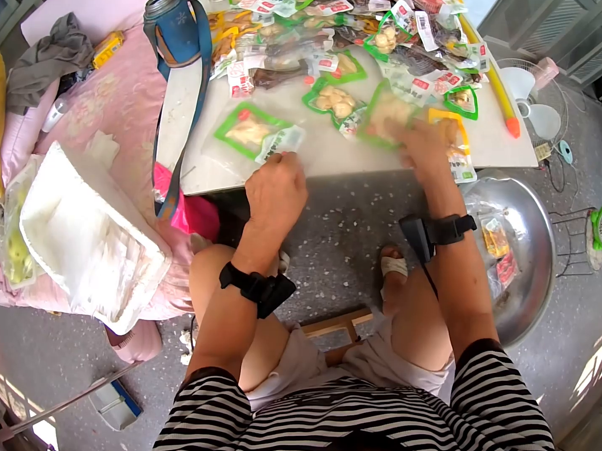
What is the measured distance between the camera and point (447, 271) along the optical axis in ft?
1.007

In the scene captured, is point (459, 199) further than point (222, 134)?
No

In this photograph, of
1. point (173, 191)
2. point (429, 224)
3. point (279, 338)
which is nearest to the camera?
point (429, 224)

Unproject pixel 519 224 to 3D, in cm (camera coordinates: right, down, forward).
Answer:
(92.8, -0.6, 80.5)

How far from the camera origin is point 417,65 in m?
0.388

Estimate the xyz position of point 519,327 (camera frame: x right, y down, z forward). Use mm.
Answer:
(866, 413, 687)

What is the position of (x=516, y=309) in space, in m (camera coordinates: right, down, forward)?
(0.867, 0.343, 0.725)

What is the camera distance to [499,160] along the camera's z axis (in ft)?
1.272

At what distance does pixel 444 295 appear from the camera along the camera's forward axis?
31.6cm

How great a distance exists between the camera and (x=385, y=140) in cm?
35.1

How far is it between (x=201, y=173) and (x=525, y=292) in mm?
1190

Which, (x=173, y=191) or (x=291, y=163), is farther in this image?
(x=173, y=191)

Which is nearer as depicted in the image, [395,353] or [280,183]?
[280,183]

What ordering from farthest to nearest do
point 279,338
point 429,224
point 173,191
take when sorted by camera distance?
point 279,338 → point 173,191 → point 429,224

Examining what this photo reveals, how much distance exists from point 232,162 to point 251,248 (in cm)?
15.2

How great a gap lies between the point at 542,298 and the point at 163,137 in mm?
1360

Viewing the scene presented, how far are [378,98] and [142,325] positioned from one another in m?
0.975

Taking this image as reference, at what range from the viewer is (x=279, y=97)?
1.322ft

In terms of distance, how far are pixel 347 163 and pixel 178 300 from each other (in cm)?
38.1

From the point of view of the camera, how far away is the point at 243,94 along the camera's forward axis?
0.408 metres

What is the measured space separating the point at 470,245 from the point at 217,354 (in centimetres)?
36.6

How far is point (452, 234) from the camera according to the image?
296mm

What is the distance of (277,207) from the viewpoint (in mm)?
319
